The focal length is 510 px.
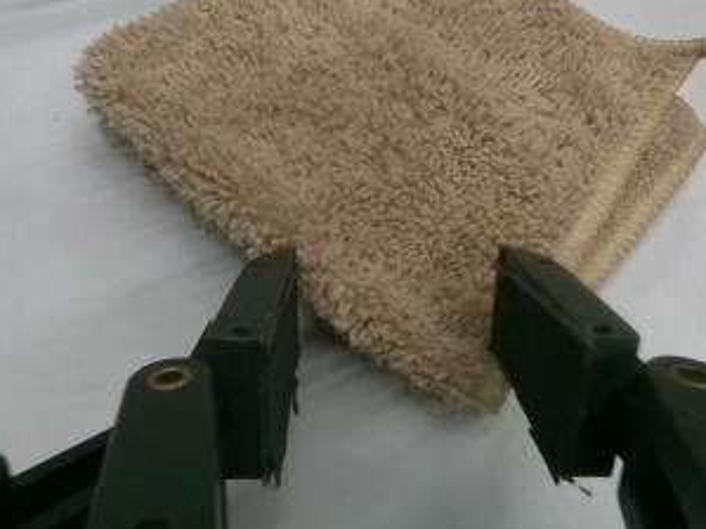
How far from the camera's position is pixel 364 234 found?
101mm

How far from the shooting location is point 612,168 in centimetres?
11.8

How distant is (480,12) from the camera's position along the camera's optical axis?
14.5 cm

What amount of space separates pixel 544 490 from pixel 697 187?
0.11m

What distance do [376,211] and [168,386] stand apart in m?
0.06

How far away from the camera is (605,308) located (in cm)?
7.5

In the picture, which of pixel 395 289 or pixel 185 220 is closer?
pixel 395 289

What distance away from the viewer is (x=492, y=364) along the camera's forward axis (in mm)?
96

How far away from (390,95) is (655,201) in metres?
0.07

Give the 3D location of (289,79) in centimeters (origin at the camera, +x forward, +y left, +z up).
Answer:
(12.3, 1.5, 4.5)

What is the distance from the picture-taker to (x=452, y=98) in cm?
12.3

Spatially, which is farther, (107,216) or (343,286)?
(107,216)

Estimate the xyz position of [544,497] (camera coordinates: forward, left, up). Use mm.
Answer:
(110, -41, -49)

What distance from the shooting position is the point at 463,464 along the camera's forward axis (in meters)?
0.11

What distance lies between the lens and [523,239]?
0.346 ft

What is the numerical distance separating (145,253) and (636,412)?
0.10 m

